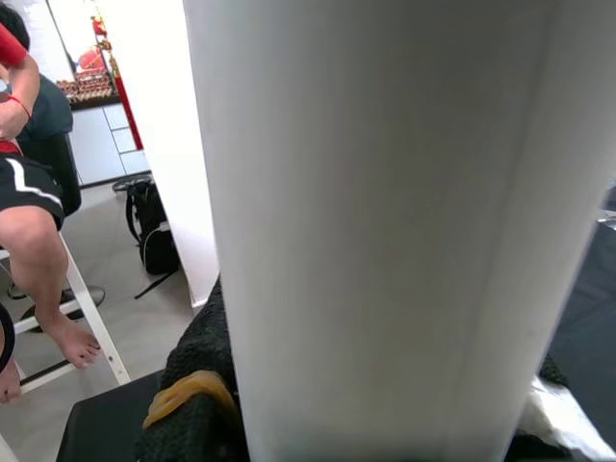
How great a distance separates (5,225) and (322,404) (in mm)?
1045

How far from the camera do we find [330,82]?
1.66 inches

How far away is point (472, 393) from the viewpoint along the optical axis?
0.057 metres

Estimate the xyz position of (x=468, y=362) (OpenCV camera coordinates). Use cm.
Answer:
(2.2, 1.9, 5.4)

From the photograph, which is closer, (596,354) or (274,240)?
(274,240)

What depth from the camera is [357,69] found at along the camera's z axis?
4.1 centimetres

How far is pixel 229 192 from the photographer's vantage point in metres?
0.053

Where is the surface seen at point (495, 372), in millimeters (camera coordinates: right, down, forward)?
(27, 21, 57)

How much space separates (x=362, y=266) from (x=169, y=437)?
4.3 centimetres

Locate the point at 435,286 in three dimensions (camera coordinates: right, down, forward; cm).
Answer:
(1.6, 0.7, 4.9)

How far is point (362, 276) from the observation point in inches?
1.92

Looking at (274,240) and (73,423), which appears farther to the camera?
(73,423)

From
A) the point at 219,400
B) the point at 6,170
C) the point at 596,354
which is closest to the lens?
the point at 219,400

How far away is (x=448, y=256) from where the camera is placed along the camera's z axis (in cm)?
4.7

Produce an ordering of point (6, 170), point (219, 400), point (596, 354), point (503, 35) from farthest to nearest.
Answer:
point (6, 170)
point (596, 354)
point (219, 400)
point (503, 35)

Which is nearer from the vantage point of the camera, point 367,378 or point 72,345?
point 367,378

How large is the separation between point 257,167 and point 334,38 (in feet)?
0.056

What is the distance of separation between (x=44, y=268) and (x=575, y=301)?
3.440 ft

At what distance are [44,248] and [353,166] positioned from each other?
1064 millimetres

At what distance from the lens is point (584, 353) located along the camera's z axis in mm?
277

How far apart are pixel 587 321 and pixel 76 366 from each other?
1.246 m

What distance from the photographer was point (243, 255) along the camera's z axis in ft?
0.180

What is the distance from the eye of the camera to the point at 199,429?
0.202 ft
